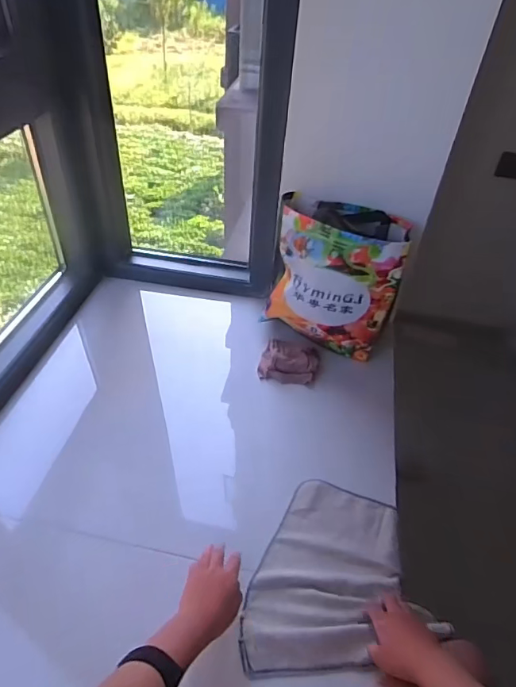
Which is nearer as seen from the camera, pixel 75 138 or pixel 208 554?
pixel 208 554

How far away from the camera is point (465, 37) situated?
2.760 feet

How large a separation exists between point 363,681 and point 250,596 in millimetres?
186

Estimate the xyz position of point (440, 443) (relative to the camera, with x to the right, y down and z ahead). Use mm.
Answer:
(784, 432, 2003)

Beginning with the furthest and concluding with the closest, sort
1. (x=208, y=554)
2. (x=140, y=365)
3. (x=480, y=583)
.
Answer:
(x=480, y=583) > (x=140, y=365) > (x=208, y=554)

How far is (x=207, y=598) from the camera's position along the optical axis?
592mm

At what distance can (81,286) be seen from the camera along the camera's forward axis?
1.225 meters

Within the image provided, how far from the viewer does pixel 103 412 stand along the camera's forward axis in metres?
1.636

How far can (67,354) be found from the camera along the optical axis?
4.801 ft

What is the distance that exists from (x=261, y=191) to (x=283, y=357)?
15.08 inches

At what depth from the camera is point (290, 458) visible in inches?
42.77

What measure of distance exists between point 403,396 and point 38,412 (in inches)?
59.67

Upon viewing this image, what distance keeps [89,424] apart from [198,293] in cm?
63.1

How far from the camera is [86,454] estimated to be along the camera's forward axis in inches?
62.21

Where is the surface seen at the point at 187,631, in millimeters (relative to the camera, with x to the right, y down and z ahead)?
(-81, 332, 536)

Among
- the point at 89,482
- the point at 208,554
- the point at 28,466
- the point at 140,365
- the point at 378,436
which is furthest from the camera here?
the point at 140,365

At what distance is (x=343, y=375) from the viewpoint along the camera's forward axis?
109.5cm

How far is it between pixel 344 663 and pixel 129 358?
1275mm

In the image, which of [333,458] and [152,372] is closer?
[333,458]

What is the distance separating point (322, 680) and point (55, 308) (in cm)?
94.0

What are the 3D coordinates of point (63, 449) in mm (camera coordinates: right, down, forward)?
(-612, 333, 1460)

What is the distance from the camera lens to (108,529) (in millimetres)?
1527
